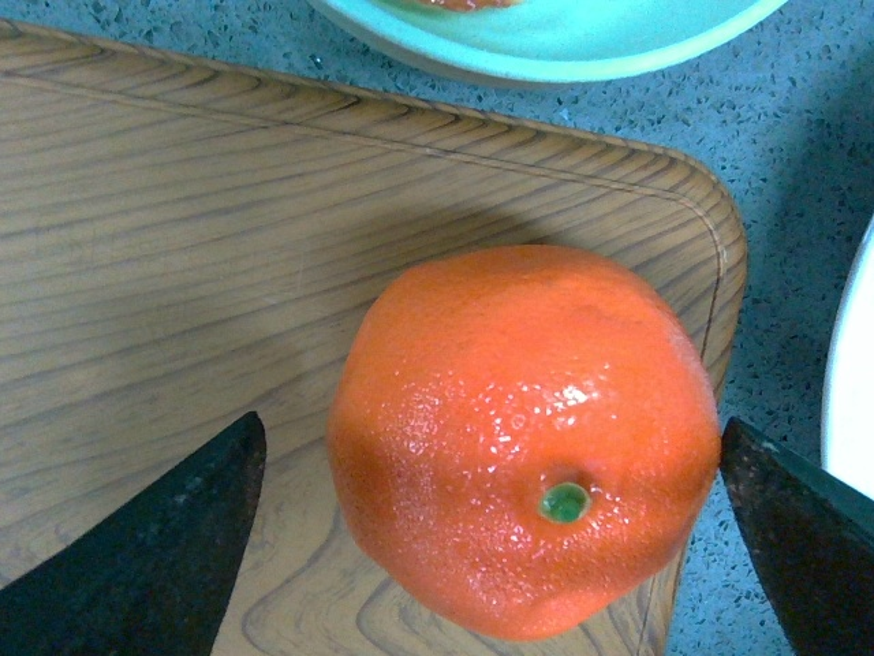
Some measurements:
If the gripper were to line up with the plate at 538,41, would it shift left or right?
Right.
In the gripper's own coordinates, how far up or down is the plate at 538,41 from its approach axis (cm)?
6.3 cm up.
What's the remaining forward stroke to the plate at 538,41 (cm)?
5.3 cm.
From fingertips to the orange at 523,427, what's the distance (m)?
0.022 m.
